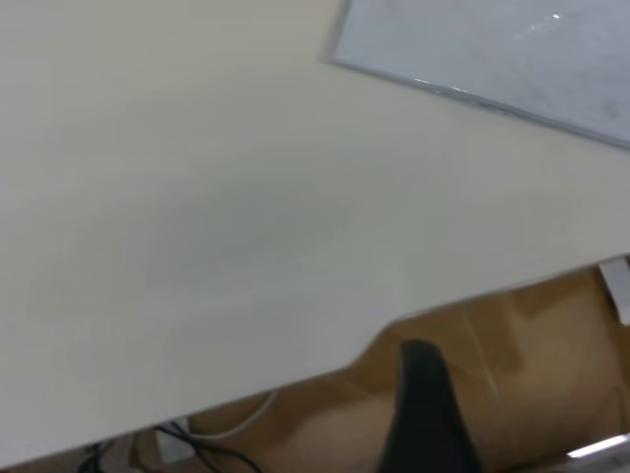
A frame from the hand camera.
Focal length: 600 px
depth from camera for the surface at (232, 294)
Reply in plain English.
Estimated at 42.8 cm.
What's the camera depth reading for the surface at (245, 172)? Reply in plain English.
The depth is 45.7 cm.
Has the surface at (62, 28) got more than 70 cm of space between it and the camera? (Y/N)
N
distance camera the surface at (289, 161)
Reply in plain English.
About 46.2 cm from the camera.
What is the distance between the camera and the surface at (227, 232)? Reply in plain English.
The surface at (227, 232) sits about 44.2 cm away.
what is distance of the surface at (540, 28) to the camera
Reply in plain English.
I'd say 51.1 cm.
